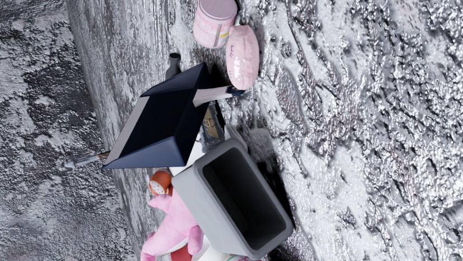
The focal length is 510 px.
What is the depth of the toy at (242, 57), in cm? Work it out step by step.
Edges: (243, 25), (243, 90)
Real span ≈ 10.7 cm
Apparent span = 90 - 25 = 65 px
Depth = focal length · real span / apparent span = 510 · 10.7 / 65 = 84.0 cm
